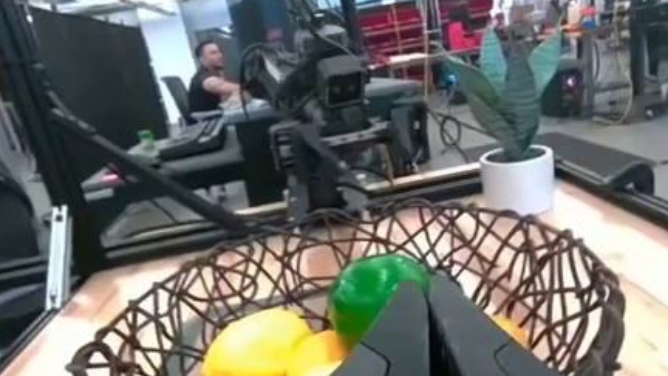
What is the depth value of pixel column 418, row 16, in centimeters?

435.6 centimeters

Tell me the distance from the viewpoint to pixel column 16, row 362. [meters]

0.568 meters

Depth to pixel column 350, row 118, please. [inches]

23.5 inches

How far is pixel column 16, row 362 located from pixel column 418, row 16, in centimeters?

427.6 centimeters

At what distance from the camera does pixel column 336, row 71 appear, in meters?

0.567 meters

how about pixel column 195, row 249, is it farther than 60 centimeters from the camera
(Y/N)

Y

